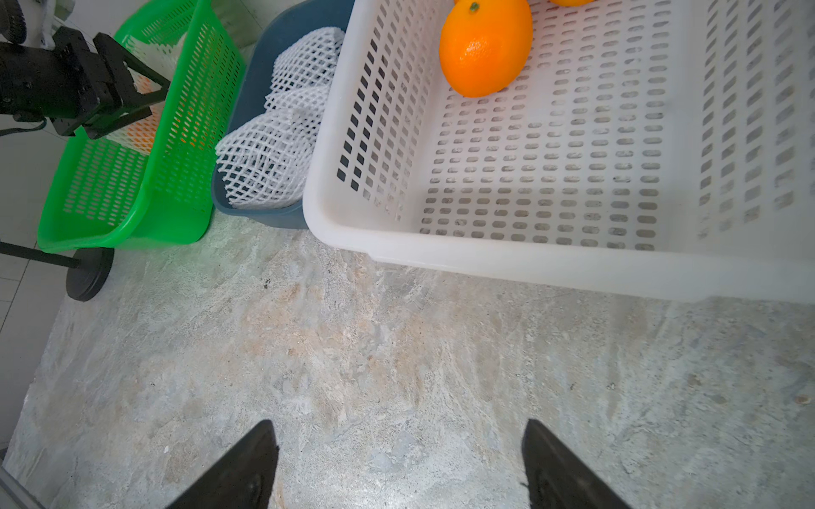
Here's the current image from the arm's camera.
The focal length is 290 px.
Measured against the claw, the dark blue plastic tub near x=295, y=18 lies left.
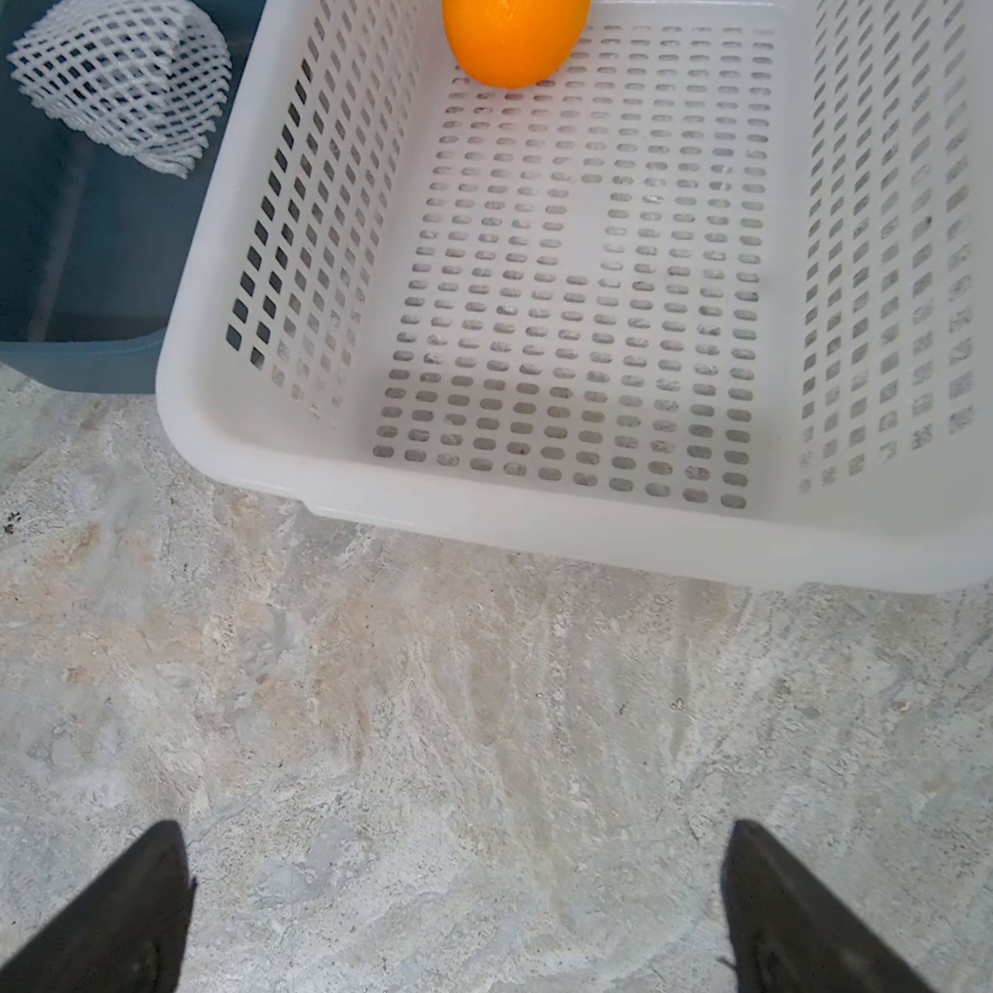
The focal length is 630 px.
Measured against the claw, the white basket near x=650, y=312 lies right.
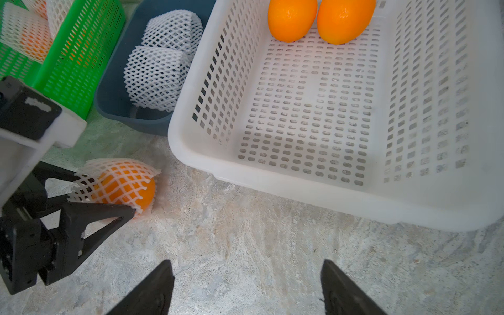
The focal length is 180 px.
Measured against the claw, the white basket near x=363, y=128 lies right.
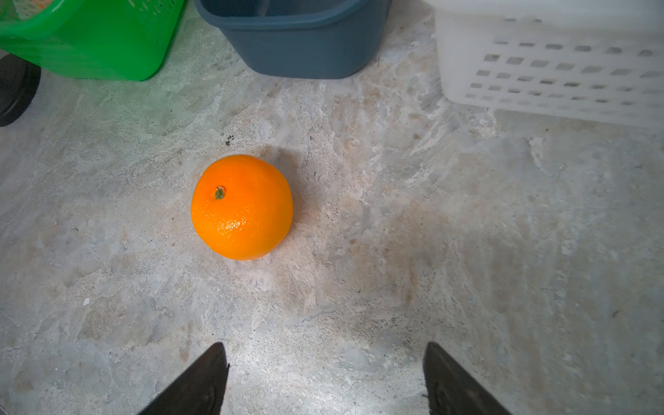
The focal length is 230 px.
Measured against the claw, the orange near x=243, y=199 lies left.
